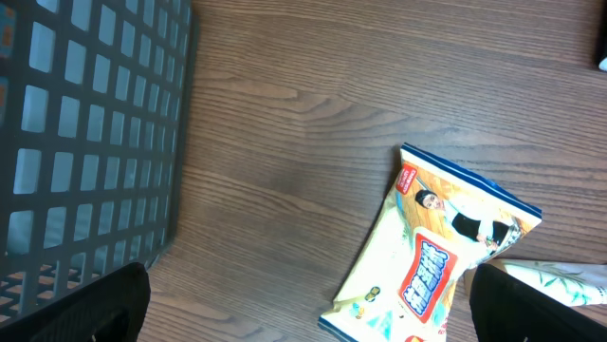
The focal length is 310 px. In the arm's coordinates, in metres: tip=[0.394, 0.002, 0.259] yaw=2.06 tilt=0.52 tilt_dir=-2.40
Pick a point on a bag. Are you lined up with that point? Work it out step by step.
Bag: at (451, 219)
Going straight down, the gripper lands at: (334, 212)
Gap right in the picture ≈ 0.109 m
Gap up in the picture ≈ 0.001 m
Picture right, in the arm's axes = (cos(yaw), sin(yaw)) = (cos(2.06), sin(2.06)) = (-0.470, 0.883)
Picture up, in the arm's axes = (-sin(yaw), cos(yaw)) = (-0.883, -0.470)
Move = gap right * picture right + gap up * picture up = 0.109 * (-0.470, 0.883) + 0.001 * (-0.883, -0.470) = (-0.052, 0.096) m
Goal = tip + move = (0.394, 0.002) + (-0.052, 0.096) = (0.342, 0.098) m
Length of the move = sqrt((-0.052)^2 + 0.096^2) = 0.109 m
Lined up (within 0.02 m)? 0.109 >= 0.02, so no
